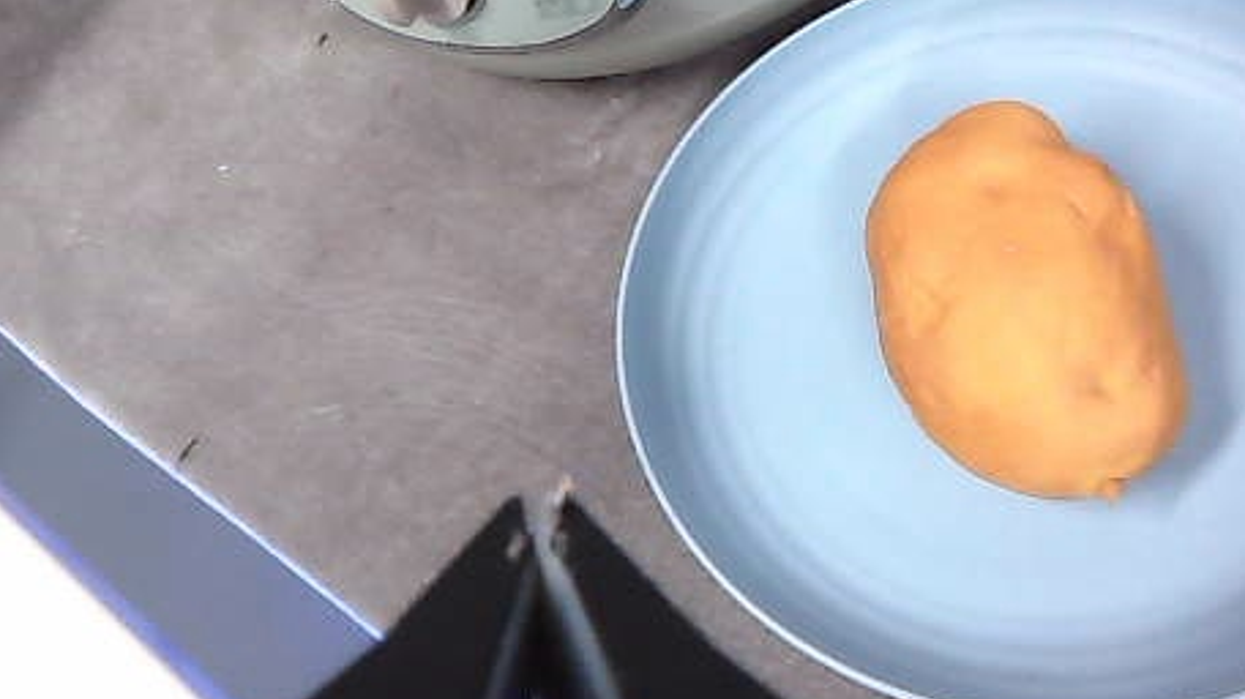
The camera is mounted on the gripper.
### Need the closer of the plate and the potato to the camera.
the potato

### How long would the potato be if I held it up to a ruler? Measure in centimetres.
~9.1 cm

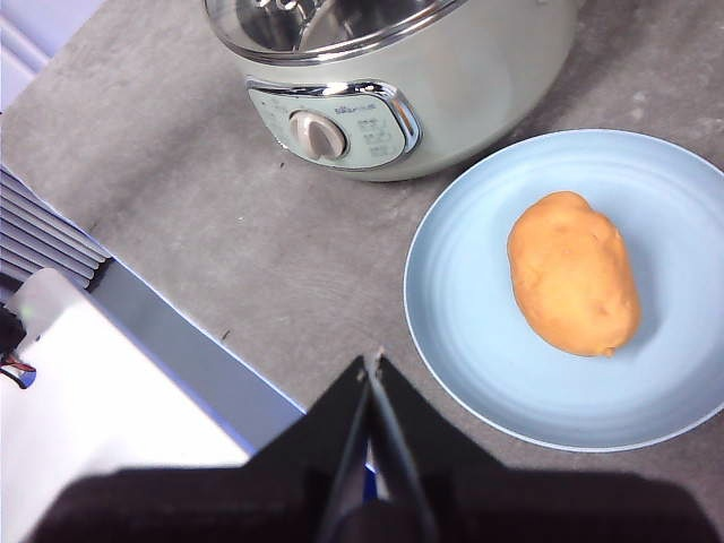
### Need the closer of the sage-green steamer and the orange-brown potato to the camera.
the orange-brown potato

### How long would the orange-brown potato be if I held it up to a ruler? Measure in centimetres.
~9.2 cm

